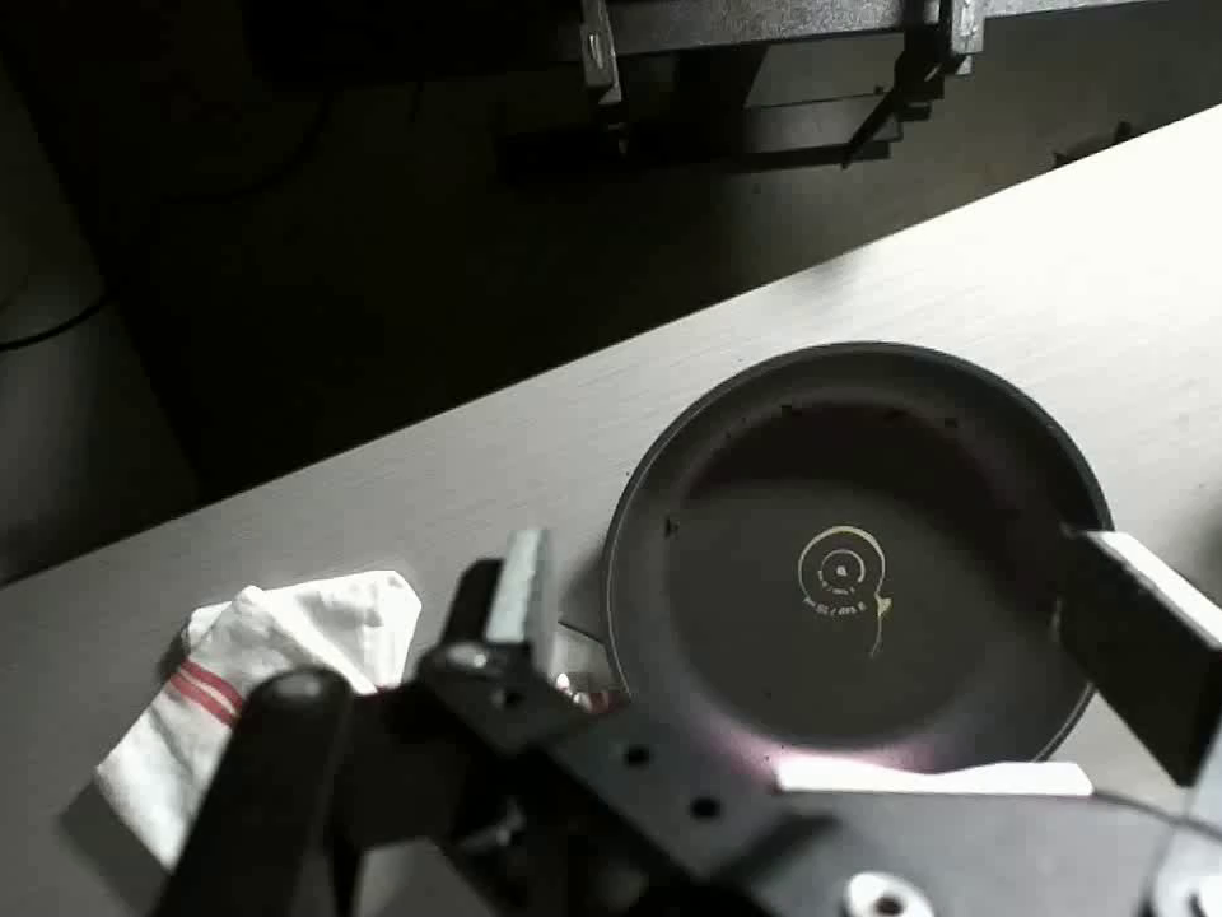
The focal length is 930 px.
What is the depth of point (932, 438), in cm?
60.1
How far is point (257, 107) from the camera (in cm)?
148.9
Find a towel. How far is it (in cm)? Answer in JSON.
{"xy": [331, 622], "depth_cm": 62.9}
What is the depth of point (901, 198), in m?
1.471
